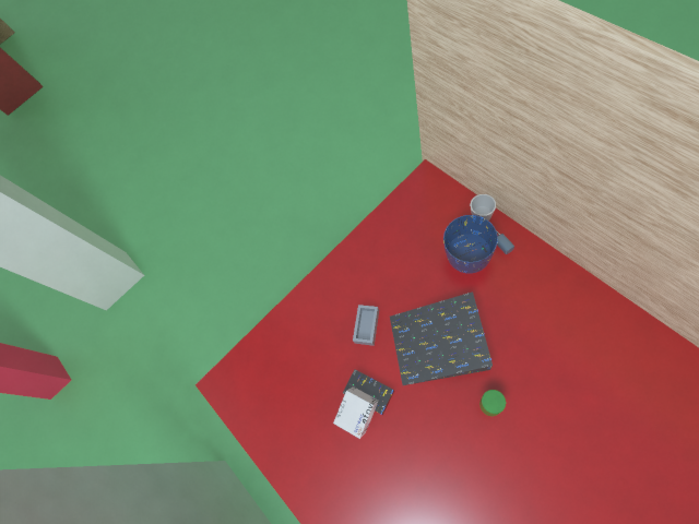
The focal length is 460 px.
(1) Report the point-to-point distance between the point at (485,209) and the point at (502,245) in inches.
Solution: 4 inches
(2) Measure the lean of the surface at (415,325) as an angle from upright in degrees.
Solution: 73°
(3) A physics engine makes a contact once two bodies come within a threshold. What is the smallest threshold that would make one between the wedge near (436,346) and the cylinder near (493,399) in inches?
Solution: 2 inches
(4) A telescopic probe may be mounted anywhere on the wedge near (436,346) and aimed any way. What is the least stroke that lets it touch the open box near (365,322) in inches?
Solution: 1 inch
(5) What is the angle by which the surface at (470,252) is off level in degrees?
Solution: 0°
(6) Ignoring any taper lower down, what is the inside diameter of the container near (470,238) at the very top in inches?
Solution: 4 inches
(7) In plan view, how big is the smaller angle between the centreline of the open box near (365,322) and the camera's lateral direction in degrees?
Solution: 81°
